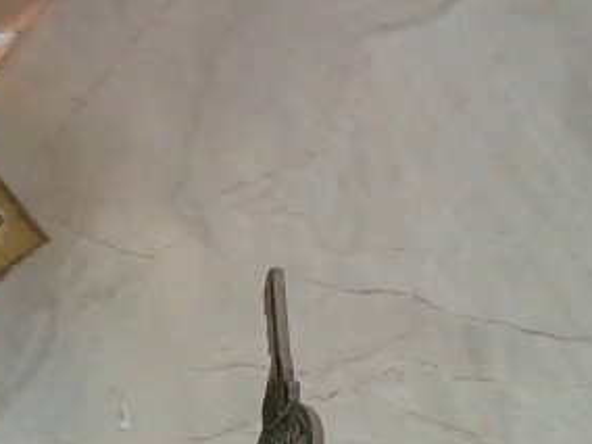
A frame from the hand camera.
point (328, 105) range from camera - 17cm.
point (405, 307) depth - 16cm.
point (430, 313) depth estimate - 16cm.
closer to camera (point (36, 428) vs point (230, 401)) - Point (230, 401).
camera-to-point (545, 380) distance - 14cm.
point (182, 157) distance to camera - 20cm.
